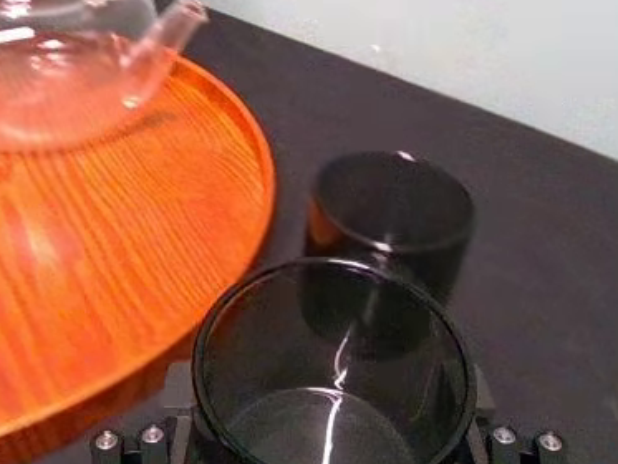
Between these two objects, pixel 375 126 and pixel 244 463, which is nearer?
pixel 244 463

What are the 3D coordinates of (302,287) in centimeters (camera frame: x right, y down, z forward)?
(-0.2, 1.6, 18.9)

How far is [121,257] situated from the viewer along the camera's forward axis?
290mm

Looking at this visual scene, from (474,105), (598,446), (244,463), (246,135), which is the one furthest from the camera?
(474,105)

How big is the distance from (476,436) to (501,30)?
33.4 cm

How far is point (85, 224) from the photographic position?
304 mm

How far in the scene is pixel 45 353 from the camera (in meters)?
0.246

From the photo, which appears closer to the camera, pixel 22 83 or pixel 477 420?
pixel 477 420

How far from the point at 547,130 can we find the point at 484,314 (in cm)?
20.0

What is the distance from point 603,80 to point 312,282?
308 mm

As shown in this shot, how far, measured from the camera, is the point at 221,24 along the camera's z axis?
0.520 metres

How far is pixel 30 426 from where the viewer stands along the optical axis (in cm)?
20.5

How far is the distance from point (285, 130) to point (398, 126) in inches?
2.92

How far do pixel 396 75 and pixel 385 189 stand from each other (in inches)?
8.74

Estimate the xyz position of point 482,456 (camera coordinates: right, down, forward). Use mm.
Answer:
(41, 53, 158)

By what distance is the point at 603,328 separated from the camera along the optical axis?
0.296 meters

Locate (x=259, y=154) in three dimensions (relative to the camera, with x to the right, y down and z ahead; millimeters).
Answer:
(-27, -42, 351)

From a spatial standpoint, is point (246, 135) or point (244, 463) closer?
point (244, 463)

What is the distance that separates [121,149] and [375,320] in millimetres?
217

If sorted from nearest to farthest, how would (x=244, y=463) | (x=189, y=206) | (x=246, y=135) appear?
(x=244, y=463), (x=189, y=206), (x=246, y=135)

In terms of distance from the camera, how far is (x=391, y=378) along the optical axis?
0.630 feet

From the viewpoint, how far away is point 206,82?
402 millimetres

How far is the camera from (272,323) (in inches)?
7.49
